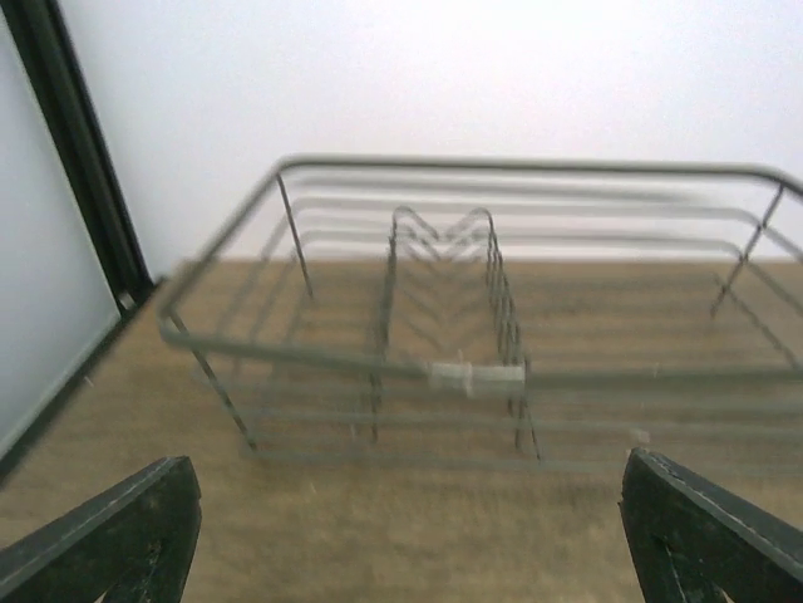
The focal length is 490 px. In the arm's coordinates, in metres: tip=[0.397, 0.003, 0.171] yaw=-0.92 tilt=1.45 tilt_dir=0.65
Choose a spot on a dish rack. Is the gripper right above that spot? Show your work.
Dish rack: at (433, 313)
Going straight down, the gripper lands: below the picture
Error right in the picture ≈ 0.025 m
Error up in the picture ≈ 0.299 m
Picture right, in the arm's axes = (cos(yaw), sin(yaw)) = (cos(-0.92), sin(-0.92)) = (0.606, -0.796)
Picture up, in the arm's axes = (-sin(yaw), cos(yaw)) = (0.796, 0.606)
Move = error right × picture right + error up × picture up = 0.025 × (0.606, -0.796) + 0.299 × (0.796, 0.606) = (0.253, 0.161) m
Goal = tip + move = (0.397, 0.003) + (0.253, 0.161) = (0.650, 0.164) m
Distance to move = √(0.253² + 0.161²) = 0.300 m
Lined up (within 0.02 m)? 0.300 ≥ 0.02, so no
